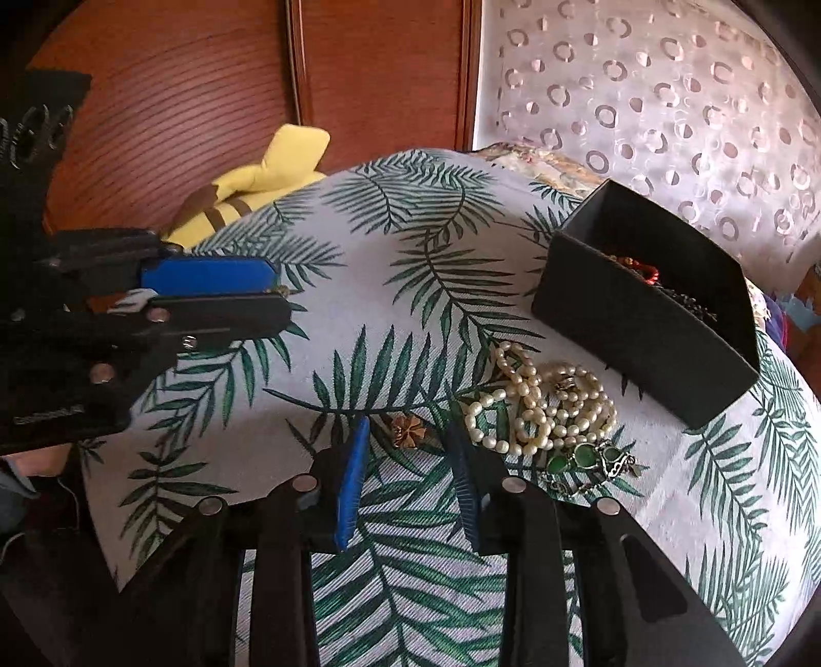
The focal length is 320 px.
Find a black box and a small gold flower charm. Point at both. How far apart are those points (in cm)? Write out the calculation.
Black box: at (648, 330), depth ≈ 11.5 cm
Small gold flower charm: at (409, 429), depth ≈ 13.0 cm
Gap in the image plane ≈ 11.8 cm
Depth gap = 13.0 − 11.5 = 1.5 cm
Total distance = √(gap in the image plane² + depth gap²) = √(11.8² + 1.5²) = 11.9 cm
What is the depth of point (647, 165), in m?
1.20
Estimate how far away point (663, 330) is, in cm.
10.9
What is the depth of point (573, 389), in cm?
13.2
